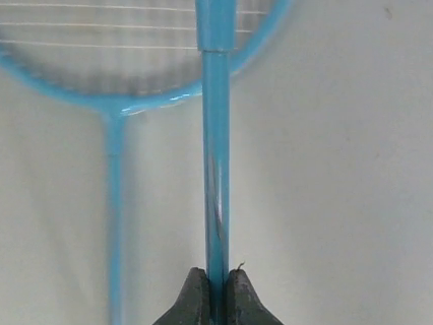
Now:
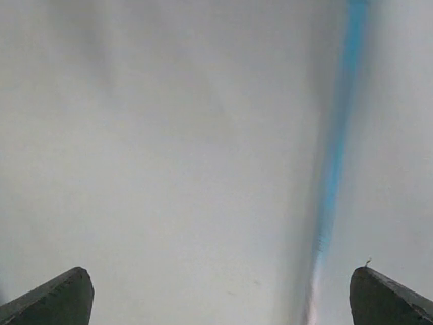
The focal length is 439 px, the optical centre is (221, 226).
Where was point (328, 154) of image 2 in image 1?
[111, 258]
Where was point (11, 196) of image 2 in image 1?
out of view
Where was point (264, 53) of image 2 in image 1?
[53, 187]
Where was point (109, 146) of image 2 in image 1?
out of view
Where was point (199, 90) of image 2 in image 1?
[7, 217]
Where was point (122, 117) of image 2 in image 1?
out of view
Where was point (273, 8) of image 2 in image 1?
[54, 155]
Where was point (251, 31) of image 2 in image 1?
[40, 172]
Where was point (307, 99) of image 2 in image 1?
[89, 218]
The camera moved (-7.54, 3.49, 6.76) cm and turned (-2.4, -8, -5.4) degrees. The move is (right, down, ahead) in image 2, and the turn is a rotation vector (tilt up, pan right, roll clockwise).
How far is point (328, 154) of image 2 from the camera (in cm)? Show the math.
In image 1: (111, 258)
Lens distortion: small
Without the rotation = (111, 258) rotated by (2.4, 8, 5.4) degrees = (173, 232)
Shift in x = 173 - 328 = -155 px
Pixels from centre = 173 - 221 = -48 px
Depth = (focal length * move right - pixels from centre * move ahead) / shift = (439 * (-7.54) - (-48) * 6.76) / (-155) = (-3310.06 - (-324.48)) / (-155) = -2985.58 / (-155) = 19.3 cm
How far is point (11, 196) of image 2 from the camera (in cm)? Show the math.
In image 1: out of view, so can't triangulate
Depth ~ 22.4 cm
